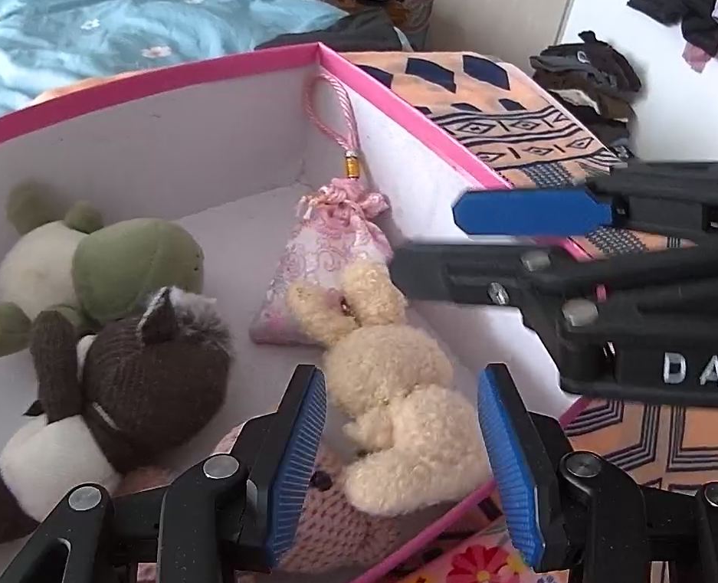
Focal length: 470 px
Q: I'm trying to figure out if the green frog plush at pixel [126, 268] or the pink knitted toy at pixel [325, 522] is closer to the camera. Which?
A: the pink knitted toy
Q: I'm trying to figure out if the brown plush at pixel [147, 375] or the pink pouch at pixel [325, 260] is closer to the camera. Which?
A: the brown plush
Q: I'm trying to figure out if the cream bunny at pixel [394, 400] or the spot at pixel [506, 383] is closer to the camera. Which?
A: the spot at pixel [506, 383]
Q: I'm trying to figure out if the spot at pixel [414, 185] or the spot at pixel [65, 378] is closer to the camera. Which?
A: the spot at pixel [65, 378]
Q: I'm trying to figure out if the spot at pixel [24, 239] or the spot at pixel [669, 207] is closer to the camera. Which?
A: the spot at pixel [669, 207]
